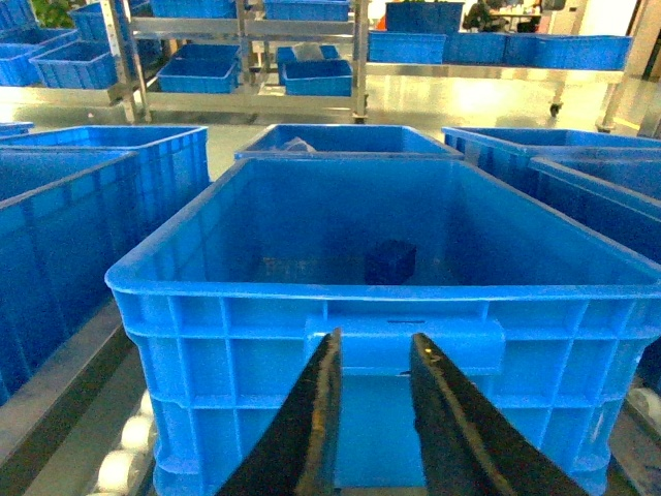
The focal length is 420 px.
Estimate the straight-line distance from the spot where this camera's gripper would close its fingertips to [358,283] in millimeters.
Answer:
495

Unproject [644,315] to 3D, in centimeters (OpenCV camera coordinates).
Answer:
(16.8, 3.2, 22.8)

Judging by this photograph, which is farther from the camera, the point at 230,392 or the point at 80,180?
the point at 80,180

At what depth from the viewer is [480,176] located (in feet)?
1.708

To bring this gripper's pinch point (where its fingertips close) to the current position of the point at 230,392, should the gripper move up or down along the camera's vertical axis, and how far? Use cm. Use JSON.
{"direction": "down", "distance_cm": 5.6}

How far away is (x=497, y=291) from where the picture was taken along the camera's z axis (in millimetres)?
219

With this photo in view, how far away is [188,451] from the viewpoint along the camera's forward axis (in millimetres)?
262

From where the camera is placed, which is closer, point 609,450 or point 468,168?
point 609,450

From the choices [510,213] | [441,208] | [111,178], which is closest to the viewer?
[510,213]

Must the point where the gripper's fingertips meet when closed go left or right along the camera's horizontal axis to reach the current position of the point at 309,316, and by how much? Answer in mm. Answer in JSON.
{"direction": "left", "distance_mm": 25}

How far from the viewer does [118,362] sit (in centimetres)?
42.9

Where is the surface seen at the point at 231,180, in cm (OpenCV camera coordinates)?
(-12.2, -8.7, 47.0)

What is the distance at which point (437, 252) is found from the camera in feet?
2.139

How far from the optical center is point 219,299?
209mm

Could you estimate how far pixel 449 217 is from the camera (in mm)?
624

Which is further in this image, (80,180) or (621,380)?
(80,180)

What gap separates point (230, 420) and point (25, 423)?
19.5 centimetres

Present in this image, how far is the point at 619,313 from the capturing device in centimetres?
22.5

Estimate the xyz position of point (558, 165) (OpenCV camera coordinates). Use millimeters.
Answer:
(300, -126, 571)

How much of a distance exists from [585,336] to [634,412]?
24.6 centimetres

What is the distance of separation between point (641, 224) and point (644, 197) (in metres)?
0.028

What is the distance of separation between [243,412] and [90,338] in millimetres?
262

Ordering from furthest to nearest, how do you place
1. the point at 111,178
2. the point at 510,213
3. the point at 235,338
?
the point at 111,178 → the point at 510,213 → the point at 235,338

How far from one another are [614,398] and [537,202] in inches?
7.87

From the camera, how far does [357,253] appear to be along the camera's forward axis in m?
0.664

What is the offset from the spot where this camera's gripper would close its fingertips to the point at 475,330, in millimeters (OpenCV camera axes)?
(61, 15, 115)

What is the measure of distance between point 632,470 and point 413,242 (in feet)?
1.359
